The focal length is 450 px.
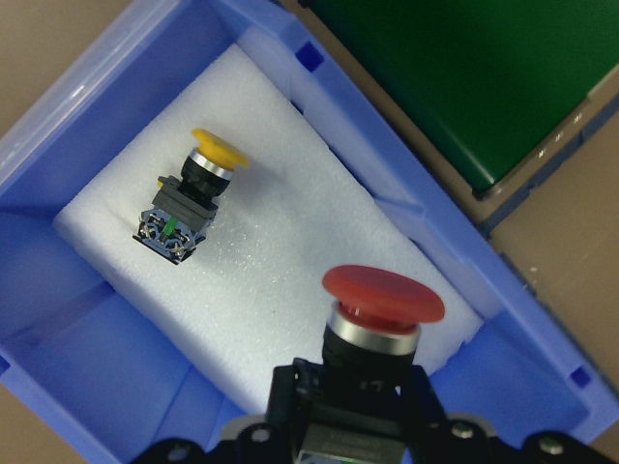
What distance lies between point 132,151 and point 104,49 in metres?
0.08

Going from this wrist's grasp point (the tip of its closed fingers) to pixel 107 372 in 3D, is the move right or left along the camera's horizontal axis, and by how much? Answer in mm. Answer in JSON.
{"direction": "left", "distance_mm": 127}

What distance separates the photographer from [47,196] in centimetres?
27.8

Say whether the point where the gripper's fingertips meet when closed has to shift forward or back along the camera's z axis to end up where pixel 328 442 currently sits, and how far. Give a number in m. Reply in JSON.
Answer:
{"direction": "back", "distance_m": 0.029}

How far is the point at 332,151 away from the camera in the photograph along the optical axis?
0.30 meters

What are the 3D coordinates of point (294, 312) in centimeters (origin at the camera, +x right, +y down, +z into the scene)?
(-1.3, 5.7, 31.1)

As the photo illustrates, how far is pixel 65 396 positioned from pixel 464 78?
27.2 cm

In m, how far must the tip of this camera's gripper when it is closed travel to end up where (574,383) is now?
0.12

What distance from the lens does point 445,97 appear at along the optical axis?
262 millimetres

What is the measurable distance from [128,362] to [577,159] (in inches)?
13.69

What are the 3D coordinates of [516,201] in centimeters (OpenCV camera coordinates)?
(15.6, -2.3, 34.3)

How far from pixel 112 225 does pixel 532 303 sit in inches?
10.10

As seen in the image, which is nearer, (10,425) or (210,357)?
(210,357)

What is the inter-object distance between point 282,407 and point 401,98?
0.649 feet

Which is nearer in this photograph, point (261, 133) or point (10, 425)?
point (261, 133)

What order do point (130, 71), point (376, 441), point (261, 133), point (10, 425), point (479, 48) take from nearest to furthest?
1. point (376, 441)
2. point (130, 71)
3. point (479, 48)
4. point (261, 133)
5. point (10, 425)

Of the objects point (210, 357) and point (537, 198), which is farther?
point (537, 198)

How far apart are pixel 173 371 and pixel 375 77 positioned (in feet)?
0.75

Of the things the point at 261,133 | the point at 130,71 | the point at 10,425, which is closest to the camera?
the point at 130,71

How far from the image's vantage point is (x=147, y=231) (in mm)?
273

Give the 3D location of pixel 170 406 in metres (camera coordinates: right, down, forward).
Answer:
(-0.087, 0.106, 0.271)

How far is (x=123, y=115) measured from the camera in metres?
0.27

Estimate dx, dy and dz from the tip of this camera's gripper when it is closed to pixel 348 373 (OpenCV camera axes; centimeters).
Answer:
(-0.1, -1.4, -2.0)

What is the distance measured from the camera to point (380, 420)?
13.1 centimetres

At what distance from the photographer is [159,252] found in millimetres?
279

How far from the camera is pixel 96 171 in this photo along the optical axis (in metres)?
0.30

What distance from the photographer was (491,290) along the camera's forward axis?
7.72 inches
